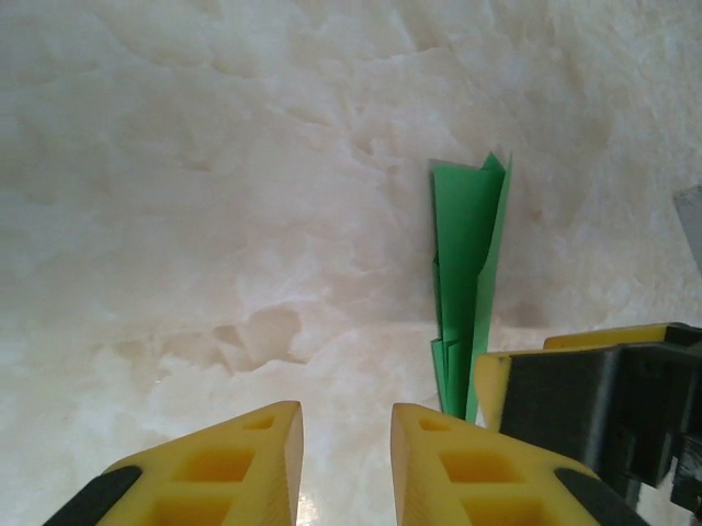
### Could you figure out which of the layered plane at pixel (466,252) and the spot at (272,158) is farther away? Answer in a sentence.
In terms of distance to the camera, between the layered plane at pixel (466,252) and the spot at (272,158) the larger belongs to the layered plane at pixel (466,252).

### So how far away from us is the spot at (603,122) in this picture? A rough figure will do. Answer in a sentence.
The spot at (603,122) has a depth from the camera of 37 centimetres.

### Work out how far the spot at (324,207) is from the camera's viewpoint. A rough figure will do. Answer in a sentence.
The spot at (324,207) lies at roughly 21 centimetres from the camera.

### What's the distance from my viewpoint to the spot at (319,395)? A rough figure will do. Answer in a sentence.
The camera sees the spot at (319,395) at a depth of 20 centimetres.

